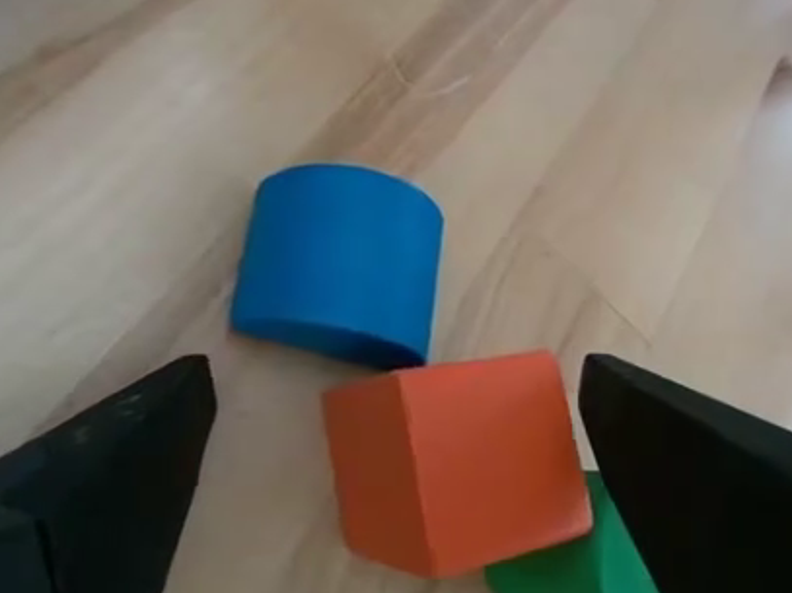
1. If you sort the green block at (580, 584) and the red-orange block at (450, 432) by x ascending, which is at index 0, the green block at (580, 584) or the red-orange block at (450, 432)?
the red-orange block
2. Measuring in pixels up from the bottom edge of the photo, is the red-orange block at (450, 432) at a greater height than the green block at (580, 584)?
yes
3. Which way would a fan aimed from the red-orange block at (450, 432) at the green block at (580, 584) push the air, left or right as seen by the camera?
right
